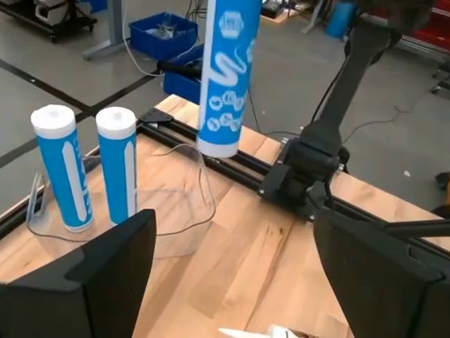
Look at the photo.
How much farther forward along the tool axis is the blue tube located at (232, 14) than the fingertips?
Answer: 18.0 centimeters.
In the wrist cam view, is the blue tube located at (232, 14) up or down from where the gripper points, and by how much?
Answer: 9.2 centimeters up.
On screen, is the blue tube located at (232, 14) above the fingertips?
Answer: Yes.
